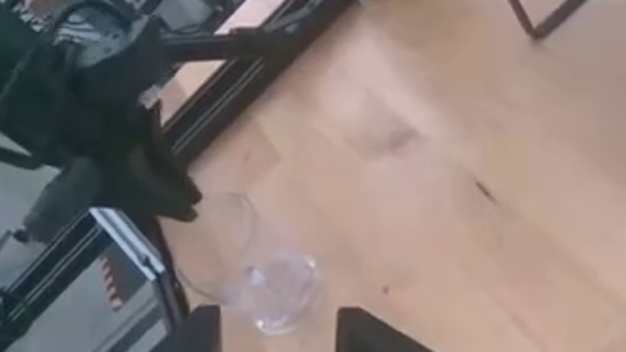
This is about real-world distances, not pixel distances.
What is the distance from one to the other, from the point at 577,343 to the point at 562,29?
0.763ft

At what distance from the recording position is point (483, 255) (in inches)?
15.27

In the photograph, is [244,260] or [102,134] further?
[244,260]

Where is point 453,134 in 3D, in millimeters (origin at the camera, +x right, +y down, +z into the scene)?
(99, -28, 461)

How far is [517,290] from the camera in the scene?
1.185 ft

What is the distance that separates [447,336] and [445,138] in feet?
0.506

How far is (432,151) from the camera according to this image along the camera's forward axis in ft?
1.519

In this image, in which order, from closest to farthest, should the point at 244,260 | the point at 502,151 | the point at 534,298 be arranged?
the point at 534,298, the point at 502,151, the point at 244,260

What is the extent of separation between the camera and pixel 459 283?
386mm

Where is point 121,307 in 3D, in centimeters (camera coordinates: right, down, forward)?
(-19.2, 13.2, 59.2)

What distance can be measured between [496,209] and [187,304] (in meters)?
0.279

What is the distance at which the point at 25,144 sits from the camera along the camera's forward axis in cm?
37.3

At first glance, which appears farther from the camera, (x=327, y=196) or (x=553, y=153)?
(x=327, y=196)

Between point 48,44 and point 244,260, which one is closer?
point 48,44

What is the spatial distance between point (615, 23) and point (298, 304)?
28.2 cm

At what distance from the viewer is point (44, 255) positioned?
70.2 cm

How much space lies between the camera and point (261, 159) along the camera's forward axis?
0.588 m

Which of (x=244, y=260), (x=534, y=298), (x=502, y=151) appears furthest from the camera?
(x=244, y=260)

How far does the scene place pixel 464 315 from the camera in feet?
1.216

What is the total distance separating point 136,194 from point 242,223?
15.0 centimetres

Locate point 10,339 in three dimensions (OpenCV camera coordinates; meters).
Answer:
(-0.354, 0.191, 0.669)

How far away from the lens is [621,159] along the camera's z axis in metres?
0.373

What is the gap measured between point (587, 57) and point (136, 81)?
0.291 m
